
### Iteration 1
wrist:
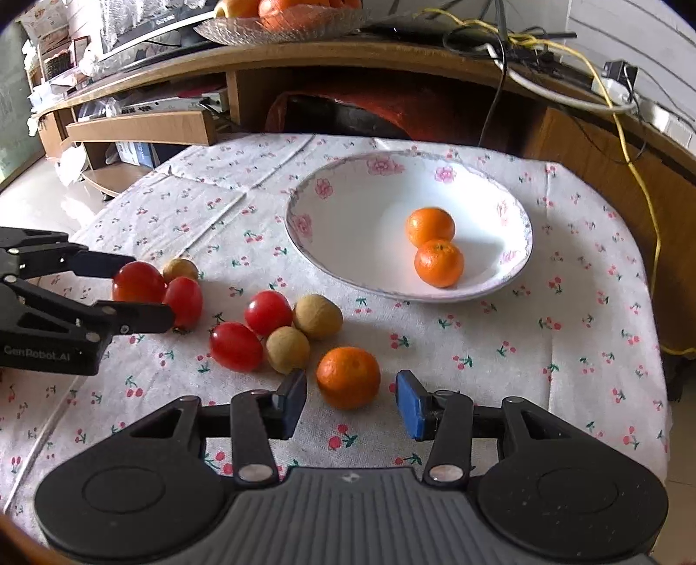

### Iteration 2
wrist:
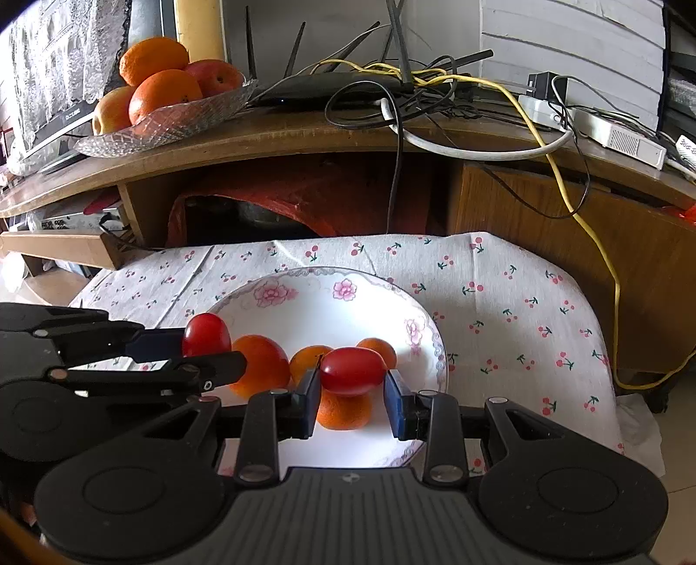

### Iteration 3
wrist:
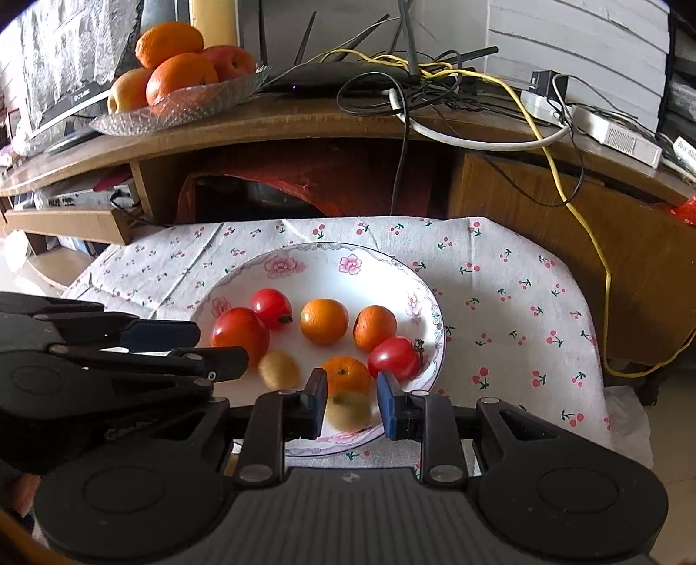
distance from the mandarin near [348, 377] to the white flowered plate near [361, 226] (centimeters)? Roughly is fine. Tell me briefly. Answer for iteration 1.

Close to 14 cm.

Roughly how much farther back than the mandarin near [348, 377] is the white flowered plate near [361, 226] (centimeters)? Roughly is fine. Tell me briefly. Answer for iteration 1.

Something like 10 cm.

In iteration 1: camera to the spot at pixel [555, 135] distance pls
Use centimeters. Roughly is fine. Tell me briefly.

I'd say 26 cm.

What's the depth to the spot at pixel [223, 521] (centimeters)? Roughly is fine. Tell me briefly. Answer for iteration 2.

Estimated at 4 cm.

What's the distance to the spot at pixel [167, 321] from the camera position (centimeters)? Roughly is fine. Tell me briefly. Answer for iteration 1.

Estimated at 18 cm.

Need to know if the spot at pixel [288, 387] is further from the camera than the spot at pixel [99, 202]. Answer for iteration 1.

no

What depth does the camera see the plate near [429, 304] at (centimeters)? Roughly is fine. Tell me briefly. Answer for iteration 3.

That's 22 cm.

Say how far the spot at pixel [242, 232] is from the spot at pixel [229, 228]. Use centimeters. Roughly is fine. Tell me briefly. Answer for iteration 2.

It's about 2 cm.

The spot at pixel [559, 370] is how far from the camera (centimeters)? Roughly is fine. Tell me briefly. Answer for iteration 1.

Estimated at 17 cm.

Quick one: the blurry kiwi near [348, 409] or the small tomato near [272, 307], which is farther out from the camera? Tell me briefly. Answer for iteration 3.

The small tomato is further away.

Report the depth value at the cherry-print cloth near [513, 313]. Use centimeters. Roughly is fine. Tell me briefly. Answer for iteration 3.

Somewhere near 25 cm.

